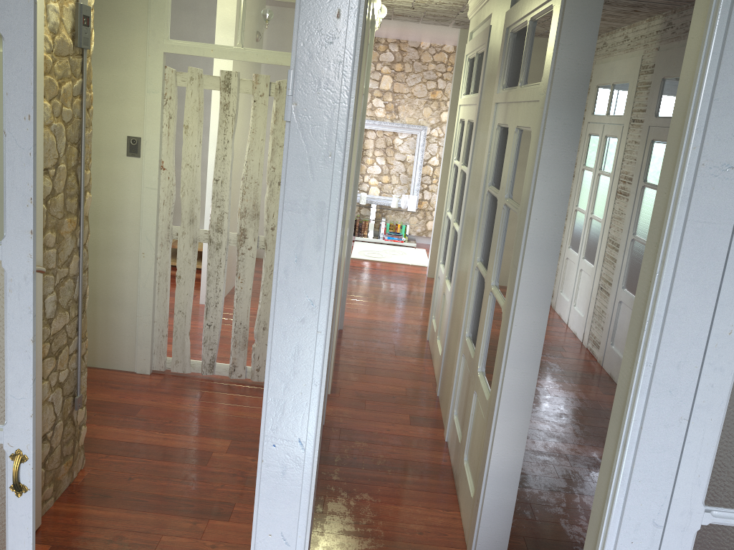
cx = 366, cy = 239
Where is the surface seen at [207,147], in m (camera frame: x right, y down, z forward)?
(-1.93, -1.12, 7.67)

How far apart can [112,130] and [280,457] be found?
10.8 ft

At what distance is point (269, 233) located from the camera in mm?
4251

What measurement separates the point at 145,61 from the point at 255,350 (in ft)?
6.69

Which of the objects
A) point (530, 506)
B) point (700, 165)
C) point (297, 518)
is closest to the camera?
point (700, 165)

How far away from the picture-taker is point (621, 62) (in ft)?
19.3

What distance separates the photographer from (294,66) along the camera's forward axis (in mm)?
1268

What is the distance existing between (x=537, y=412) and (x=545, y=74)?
9.27 feet

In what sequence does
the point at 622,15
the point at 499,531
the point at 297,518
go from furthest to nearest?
the point at 622,15 > the point at 499,531 > the point at 297,518

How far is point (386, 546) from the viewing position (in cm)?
296

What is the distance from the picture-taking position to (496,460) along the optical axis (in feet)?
8.89

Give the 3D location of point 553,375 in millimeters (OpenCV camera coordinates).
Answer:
(1529, 1120, 5217)

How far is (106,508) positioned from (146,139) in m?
2.22

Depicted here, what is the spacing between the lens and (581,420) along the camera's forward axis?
4.46 meters

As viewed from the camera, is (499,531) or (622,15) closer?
(499,531)

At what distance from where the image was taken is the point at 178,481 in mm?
3267

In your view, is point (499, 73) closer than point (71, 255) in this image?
No

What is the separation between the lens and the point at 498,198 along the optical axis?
3197mm

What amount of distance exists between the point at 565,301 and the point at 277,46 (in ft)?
14.3

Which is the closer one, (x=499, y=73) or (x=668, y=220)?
(x=668, y=220)

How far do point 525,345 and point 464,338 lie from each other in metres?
1.17

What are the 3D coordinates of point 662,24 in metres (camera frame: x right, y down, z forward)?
(2.37, -1.73, 5.10)

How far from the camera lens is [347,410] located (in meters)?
4.23
